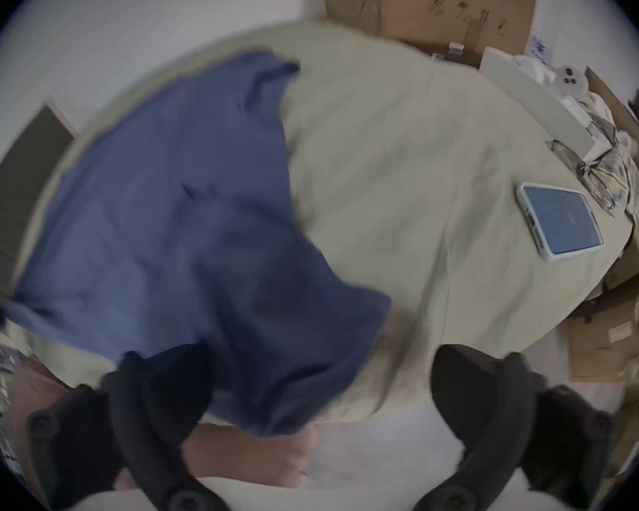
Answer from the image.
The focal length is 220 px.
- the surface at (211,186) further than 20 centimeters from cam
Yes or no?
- no
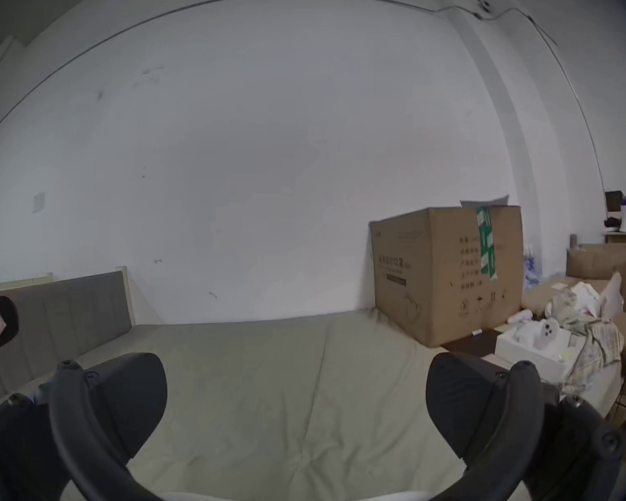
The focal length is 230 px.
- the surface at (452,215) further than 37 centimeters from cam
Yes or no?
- yes
